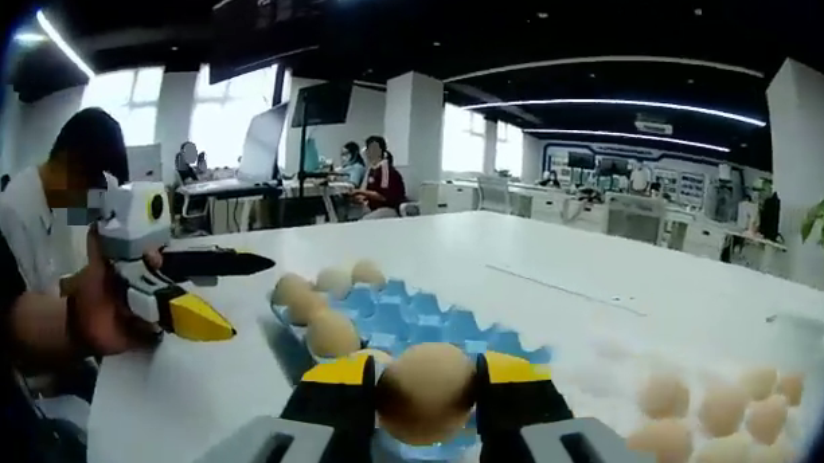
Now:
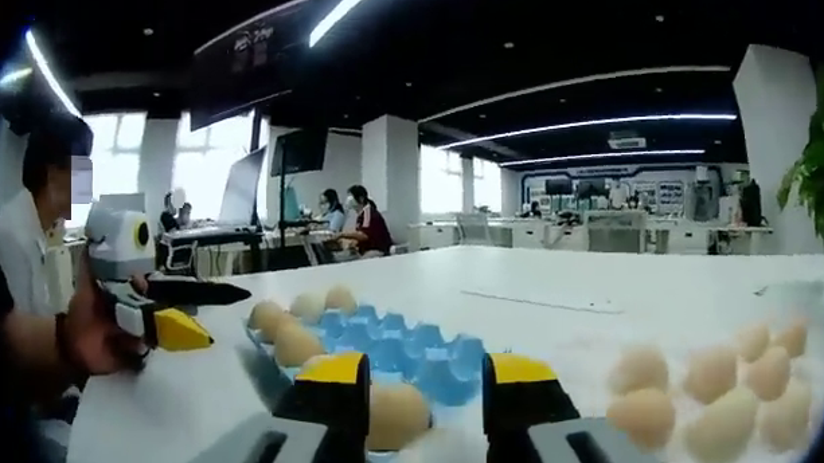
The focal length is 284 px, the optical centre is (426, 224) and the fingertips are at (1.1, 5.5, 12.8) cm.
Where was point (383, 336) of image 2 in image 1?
[415, 323]
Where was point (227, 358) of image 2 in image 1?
[249, 331]
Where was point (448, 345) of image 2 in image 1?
[483, 335]
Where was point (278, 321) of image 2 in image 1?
[309, 302]
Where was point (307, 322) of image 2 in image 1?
[334, 298]
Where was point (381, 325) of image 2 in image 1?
[411, 304]
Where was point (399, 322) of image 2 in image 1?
[431, 303]
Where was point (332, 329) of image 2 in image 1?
[363, 306]
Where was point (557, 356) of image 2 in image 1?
[575, 351]
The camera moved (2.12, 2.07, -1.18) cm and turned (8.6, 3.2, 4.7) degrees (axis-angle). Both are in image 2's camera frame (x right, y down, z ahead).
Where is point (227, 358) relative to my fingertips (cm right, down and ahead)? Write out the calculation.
Match in image 1: (249, 331)
Lens distortion: too large to triangulate
Depth by eye ~ 21.5 cm
Right of the camera ~ -20.6 cm
Down from the camera ~ 14.0 cm
From the fingertips = (right, down, depth) - fingertips = (-20.6, 14.0, 21.5) - (1.1, 5.5, 12.8) = (-21.7, 8.5, 8.7) cm
If I closed now, would that point be between the fingertips? no
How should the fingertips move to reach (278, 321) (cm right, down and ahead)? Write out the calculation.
Match in image 1: (309, 302)
Lens distortion: too large to triangulate
Depth by eye ~ 20.9 cm
Right of the camera ~ -12.7 cm
Down from the camera ~ 8.4 cm
From the fingertips = (right, down, depth) - fingertips = (-12.7, 8.4, 20.9) - (1.1, 5.5, 12.8) = (-13.8, 2.9, 8.1) cm
If I closed now, would that point be between the fingertips? no
